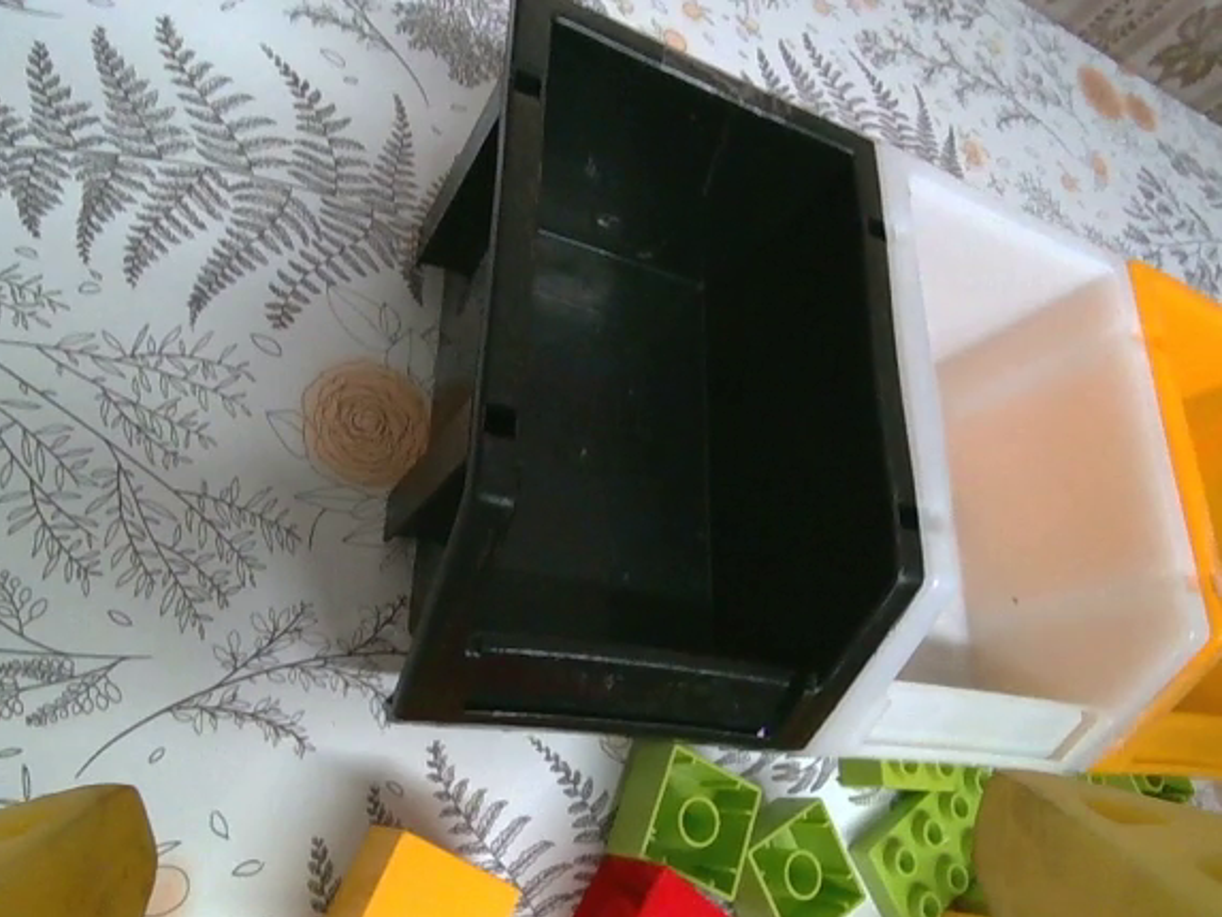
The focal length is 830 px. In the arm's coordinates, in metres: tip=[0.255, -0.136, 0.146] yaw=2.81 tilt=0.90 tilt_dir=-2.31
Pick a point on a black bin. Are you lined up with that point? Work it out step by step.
Black bin: pixel (476, 491)
Going straight down, the gripper lands at: (321, 817)
Offset right in the picture ≈ 0.009 m
Offset up in the picture ≈ 0.059 m
Picture right, in the arm's axes = (cos(yaw), sin(yaw)) = (cos(2.81), sin(2.81)) = (-0.946, 0.326)
Picture up, in the arm's axes = (-sin(yaw), cos(yaw)) = (-0.326, -0.946)
Move = offset right × picture right + offset up × picture up = 0.009 × (-0.946, 0.326) + 0.059 × (-0.326, -0.946) = (-0.028, -0.053) m
Goal = tip + move = (0.255, -0.136) + (-0.028, -0.053) = (0.227, -0.189) m
Length of the move = √((-0.028)² + (-0.053)²) = 0.060 m
Lined up (within 0.02 m)? 0.060 ≥ 0.02, so no
